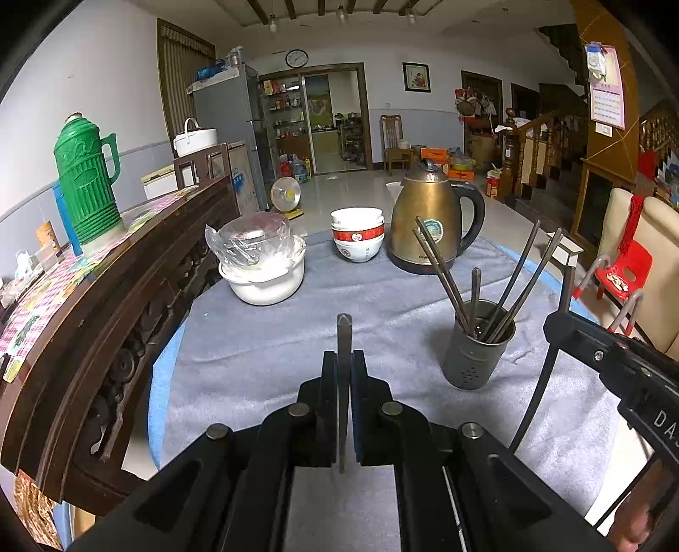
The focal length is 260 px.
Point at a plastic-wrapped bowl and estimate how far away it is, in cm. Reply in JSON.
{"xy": [263, 259], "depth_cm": 44.4}
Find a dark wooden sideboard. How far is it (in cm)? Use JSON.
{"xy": [127, 272], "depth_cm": 35.1}
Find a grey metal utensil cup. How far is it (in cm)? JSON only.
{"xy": [478, 356], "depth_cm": 27.0}
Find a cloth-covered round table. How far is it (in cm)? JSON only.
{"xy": [263, 348], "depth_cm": 41.8}
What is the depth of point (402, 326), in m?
0.428
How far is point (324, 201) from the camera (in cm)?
298.2
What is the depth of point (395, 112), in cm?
367.9
